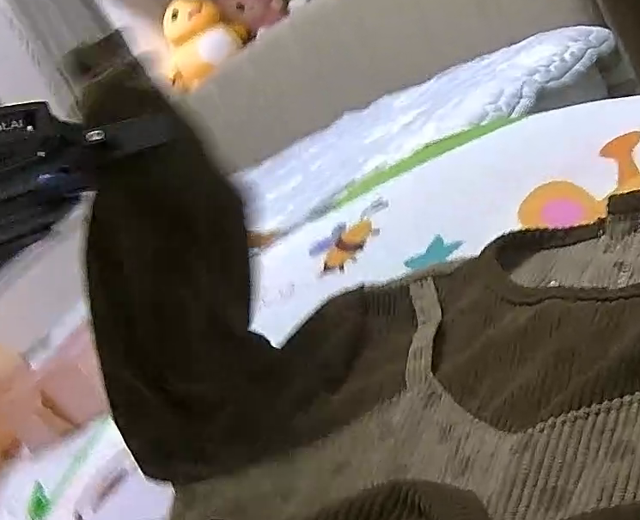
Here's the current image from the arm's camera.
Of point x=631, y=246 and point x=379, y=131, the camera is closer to point x=631, y=246.
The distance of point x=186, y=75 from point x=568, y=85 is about 1.615 meters.
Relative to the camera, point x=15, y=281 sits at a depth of 2.555 meters.
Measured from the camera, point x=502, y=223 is 0.413 meters away.
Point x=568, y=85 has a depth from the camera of 0.890 meters.
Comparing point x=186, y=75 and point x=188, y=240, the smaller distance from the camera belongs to point x=188, y=240.
